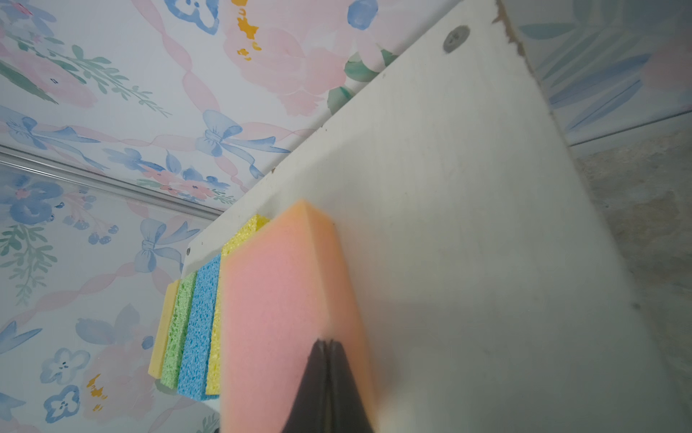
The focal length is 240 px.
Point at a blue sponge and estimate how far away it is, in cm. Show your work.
Position in the image: (198, 341)
Endpoints: (197, 400), (199, 269)
Apparent span = √((199 - 197)² + (400 - 269)²) = 131 px
Actual span ≈ 13.0 cm
Distance from the camera = focal length × actual span / apparent span = 240 × 13.0 / 131 = 23.8 cm
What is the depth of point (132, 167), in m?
0.58
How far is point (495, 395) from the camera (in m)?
0.07
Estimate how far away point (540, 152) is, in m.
0.08
